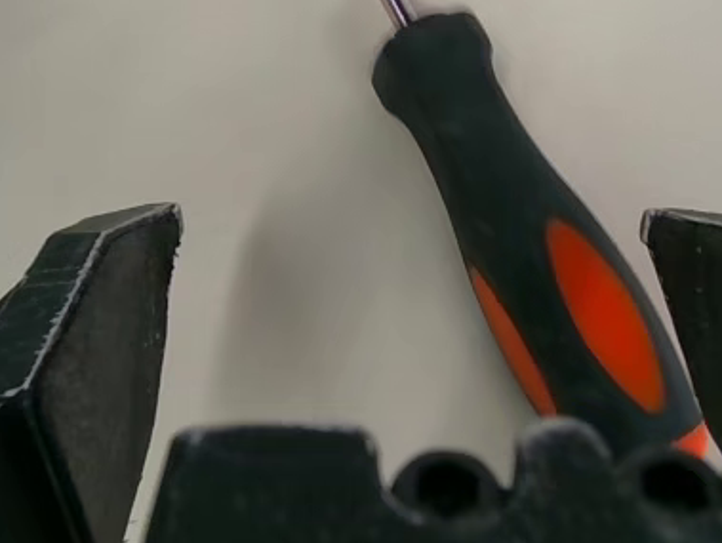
- Any idea how far the surface at (524,277) is from the surface at (467,239)?
- Approximately 12 mm
- Any idea how far the surface at (448,250) is from the surface at (524,229)?
- Approximately 18 mm
- Any idea how far the surface at (301,14) is from the surface at (372,347)?
- Approximately 68 mm
- Camera distance of the surface at (435,418)?
- Approximately 133 mm
